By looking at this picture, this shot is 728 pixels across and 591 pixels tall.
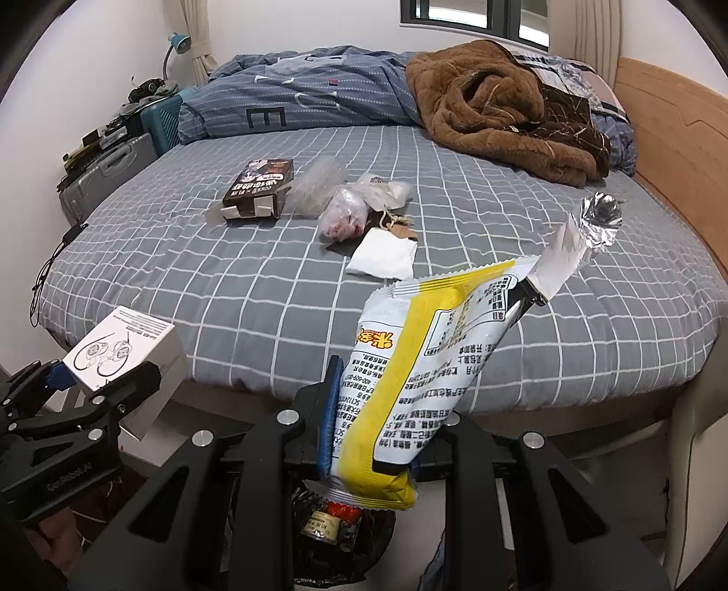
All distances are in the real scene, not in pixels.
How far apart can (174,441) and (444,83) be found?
1392 mm

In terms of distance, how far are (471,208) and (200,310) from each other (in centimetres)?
42.1

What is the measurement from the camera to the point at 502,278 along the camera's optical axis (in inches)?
3.22

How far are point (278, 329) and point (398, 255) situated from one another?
0.16m

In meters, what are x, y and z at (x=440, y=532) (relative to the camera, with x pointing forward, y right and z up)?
(0.480, 0.165, -0.564)

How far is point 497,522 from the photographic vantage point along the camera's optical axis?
3.8 centimetres

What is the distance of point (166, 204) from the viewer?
0.47m

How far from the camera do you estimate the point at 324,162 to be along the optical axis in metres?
0.44

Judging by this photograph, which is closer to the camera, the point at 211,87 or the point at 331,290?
the point at 331,290

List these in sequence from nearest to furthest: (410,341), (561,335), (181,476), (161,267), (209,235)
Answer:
(181,476)
(410,341)
(561,335)
(161,267)
(209,235)

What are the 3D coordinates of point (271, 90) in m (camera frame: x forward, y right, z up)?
(0.748, -0.351, 0.730)

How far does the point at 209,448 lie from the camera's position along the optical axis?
5.7 centimetres

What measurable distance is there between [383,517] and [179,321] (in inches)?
16.05

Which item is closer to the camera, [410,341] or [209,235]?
[410,341]

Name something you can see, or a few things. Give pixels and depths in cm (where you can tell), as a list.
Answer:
- yellow-and-white snack wrapper (422,358): 9.2 cm
- bin (319,564)

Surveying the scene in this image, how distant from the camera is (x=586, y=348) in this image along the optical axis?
24.1cm

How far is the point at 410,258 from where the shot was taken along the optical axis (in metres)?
0.32

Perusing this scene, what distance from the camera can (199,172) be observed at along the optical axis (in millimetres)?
597
